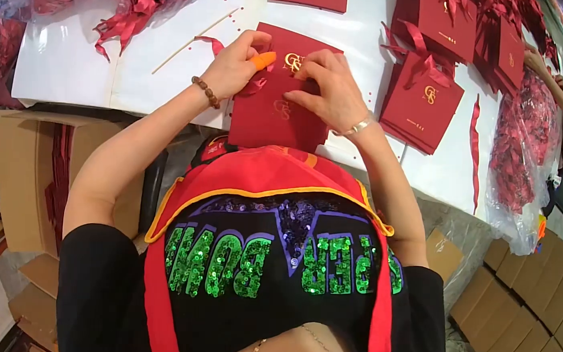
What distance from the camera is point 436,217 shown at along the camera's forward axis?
1714 mm

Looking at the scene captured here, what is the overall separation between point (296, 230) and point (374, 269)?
7.2 centimetres

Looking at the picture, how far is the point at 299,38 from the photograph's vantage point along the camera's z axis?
1.137 ft

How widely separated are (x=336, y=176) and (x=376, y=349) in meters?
0.219

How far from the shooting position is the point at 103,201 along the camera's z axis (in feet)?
0.719

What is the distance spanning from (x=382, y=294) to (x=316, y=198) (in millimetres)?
95

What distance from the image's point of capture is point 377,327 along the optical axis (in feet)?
0.464

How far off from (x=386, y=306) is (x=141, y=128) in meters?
0.295

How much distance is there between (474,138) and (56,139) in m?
1.209

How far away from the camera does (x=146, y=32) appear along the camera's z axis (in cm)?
35.5

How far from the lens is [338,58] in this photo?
0.287 m

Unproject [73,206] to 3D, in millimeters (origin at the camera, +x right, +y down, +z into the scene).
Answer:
(-227, 27, 198)

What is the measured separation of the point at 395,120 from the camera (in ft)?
1.359

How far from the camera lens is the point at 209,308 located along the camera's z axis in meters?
0.137

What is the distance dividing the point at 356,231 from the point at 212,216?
4.43 inches

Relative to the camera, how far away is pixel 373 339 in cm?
13.6

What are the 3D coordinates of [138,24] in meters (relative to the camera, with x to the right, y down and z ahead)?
(-0.246, -0.293, 0.337)

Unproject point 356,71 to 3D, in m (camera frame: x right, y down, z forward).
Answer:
(0.145, -0.198, 0.421)
